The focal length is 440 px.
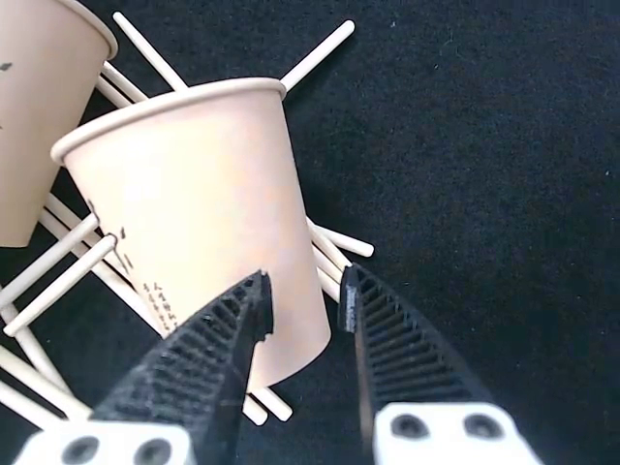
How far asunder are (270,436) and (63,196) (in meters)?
0.138

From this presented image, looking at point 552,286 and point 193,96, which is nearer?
point 193,96

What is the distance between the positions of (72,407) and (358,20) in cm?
21.1

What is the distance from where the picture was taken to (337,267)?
18.8 centimetres

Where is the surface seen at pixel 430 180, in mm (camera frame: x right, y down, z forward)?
(57, -20, 197)

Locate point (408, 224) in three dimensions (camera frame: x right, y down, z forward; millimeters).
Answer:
(46, -1, 195)

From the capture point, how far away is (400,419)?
0.080m

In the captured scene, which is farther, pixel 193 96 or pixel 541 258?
pixel 541 258

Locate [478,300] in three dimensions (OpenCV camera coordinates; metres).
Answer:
(0.075, 0.032, 0.190)

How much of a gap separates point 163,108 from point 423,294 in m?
0.130

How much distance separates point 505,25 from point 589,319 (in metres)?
0.138

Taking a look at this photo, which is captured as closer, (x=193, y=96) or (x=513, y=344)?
(x=193, y=96)

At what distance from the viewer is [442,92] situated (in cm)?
20.3

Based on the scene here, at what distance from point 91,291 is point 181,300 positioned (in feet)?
0.246

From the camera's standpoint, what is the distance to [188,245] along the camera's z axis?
0.129 meters

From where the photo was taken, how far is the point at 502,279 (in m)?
0.191

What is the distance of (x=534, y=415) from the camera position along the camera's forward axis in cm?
18.3

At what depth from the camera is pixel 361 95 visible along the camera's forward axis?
7.99 inches

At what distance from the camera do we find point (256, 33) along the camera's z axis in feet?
0.678

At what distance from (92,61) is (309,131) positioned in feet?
0.298

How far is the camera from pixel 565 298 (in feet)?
0.625
